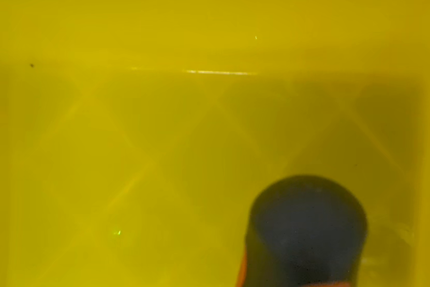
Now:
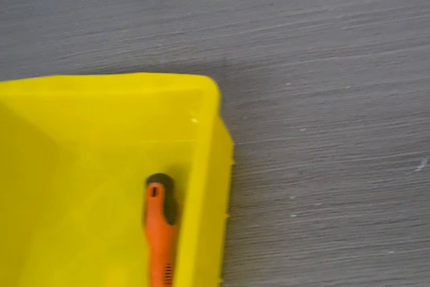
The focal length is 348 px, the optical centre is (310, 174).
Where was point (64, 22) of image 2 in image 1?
out of view
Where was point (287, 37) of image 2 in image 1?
out of view
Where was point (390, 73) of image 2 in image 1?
out of view
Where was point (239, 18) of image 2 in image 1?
out of view
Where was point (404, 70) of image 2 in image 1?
out of view
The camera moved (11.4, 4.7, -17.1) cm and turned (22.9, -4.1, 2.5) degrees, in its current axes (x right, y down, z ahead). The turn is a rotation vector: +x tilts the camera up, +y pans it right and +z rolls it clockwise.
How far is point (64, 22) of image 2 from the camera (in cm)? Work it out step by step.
Same point in image 1: out of view, so can't triangulate
Estimated depth ≈ 37.8 cm
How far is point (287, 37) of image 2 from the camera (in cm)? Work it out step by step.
Same point in image 1: out of view, so can't triangulate
Estimated depth ≈ 33.0 cm
